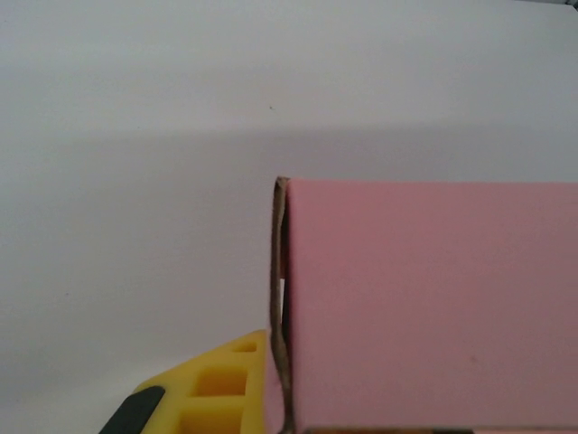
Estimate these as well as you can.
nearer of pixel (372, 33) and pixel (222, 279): pixel (222, 279)
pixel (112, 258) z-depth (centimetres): 19.8
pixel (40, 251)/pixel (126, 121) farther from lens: pixel (126, 121)
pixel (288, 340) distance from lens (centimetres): 5.6
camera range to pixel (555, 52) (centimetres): 44.2
